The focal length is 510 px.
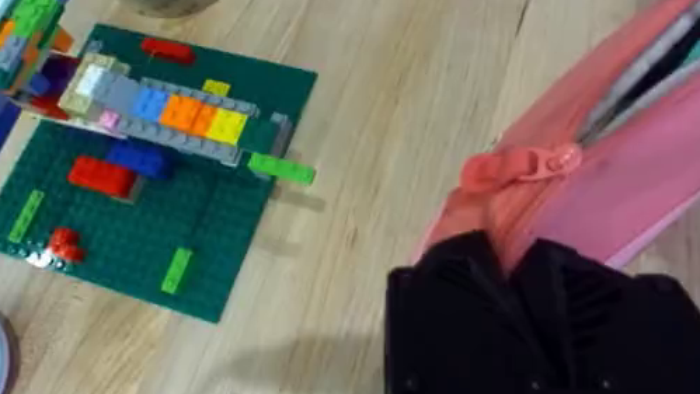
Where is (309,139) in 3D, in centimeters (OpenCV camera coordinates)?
(-2.4, -3.4, 30.6)

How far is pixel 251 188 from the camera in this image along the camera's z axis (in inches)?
11.65

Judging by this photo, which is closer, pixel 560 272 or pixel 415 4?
pixel 560 272

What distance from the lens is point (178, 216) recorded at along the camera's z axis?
11.59 inches

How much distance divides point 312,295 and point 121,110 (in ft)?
0.433

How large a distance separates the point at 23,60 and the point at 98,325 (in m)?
0.139

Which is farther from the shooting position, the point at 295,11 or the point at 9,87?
the point at 295,11

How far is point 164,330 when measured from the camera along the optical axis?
10.91 inches

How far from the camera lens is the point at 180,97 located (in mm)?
253

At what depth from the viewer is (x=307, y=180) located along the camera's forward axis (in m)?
0.238

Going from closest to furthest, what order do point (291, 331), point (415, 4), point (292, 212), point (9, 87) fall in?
point (9, 87) < point (291, 331) < point (292, 212) < point (415, 4)

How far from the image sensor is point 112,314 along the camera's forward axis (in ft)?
0.933

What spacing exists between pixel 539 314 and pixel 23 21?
0.791ft

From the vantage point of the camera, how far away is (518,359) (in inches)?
4.95

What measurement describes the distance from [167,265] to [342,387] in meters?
0.117

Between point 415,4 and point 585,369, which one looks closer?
point 585,369

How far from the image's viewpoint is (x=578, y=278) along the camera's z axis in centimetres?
15.8

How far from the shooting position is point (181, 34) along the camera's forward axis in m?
0.347

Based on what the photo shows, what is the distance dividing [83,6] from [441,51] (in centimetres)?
24.9

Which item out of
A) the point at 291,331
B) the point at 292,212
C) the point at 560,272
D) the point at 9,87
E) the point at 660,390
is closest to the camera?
the point at 660,390

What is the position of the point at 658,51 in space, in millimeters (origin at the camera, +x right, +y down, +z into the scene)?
(116, -55, 188)

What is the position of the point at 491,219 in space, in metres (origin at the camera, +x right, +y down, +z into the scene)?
(0.051, 0.008, 0.179)

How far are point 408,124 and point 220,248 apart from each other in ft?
0.423
